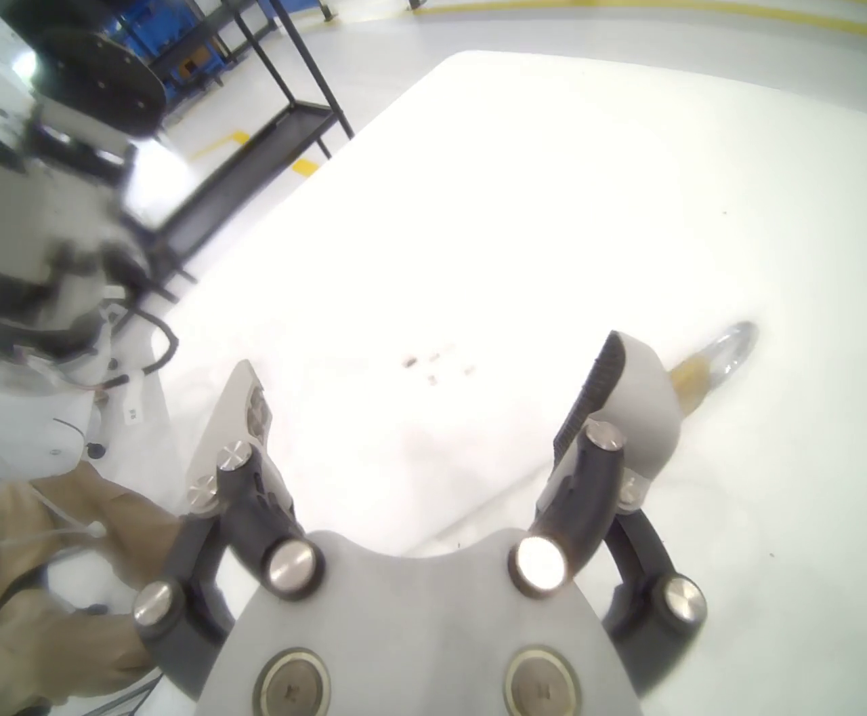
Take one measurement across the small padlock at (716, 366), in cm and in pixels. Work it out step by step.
Real span ~ 2.0 cm
Edge pixels: (701, 349), (727, 378)
Span in the image = sqrt((727 - 701)**2 + (378 - 349)**2) = 39 px
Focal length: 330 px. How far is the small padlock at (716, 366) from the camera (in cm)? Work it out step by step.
Depth = focal length * real span / span in the image = 330 * 2.0 / 39 = 16.9 cm
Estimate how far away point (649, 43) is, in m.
1.234
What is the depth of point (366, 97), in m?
1.979
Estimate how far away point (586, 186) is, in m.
0.266
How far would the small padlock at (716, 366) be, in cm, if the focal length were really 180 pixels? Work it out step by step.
Depth = focal length * real span / span in the image = 180 * 2.0 / 39 = 9.2 cm
